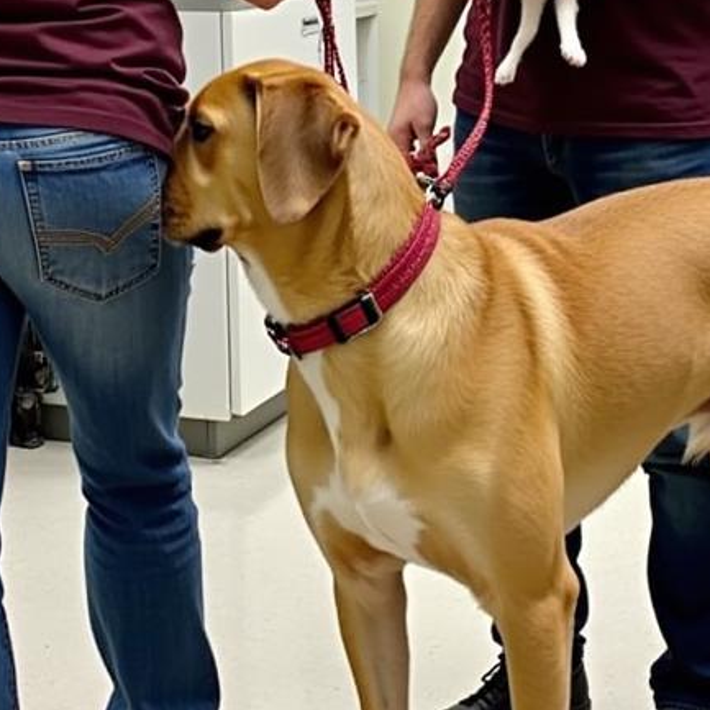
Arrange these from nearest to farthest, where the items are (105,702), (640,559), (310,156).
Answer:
(310,156)
(105,702)
(640,559)

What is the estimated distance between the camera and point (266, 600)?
10.1 feet

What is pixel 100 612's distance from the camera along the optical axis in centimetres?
217

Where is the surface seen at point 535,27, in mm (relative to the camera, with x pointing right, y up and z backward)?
(244, 443, -2169)

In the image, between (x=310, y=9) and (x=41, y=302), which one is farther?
(x=310, y=9)

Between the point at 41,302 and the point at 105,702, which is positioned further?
the point at 105,702

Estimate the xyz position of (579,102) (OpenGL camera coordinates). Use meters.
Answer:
(0.31, 0.34, -2.19)

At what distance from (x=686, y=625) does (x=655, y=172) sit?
2.17ft

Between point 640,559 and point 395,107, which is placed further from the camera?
point 640,559

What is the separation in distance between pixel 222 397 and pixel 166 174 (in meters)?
1.93

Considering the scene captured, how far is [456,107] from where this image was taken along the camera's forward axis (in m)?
2.36

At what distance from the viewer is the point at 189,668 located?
7.31ft

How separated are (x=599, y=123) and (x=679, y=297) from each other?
0.32 m

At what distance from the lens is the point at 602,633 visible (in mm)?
2929

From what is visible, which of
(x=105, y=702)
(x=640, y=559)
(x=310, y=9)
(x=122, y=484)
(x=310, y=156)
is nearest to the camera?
(x=310, y=156)

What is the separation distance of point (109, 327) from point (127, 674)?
548mm

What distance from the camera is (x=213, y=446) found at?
389 centimetres

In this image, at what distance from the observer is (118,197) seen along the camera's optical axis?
1823mm

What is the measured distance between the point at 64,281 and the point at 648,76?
841 mm

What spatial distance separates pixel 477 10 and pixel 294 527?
152cm

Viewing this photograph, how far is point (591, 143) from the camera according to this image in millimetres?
2206

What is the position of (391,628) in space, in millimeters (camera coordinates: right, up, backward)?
(45, -334, -2030)

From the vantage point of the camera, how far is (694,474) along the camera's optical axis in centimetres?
233
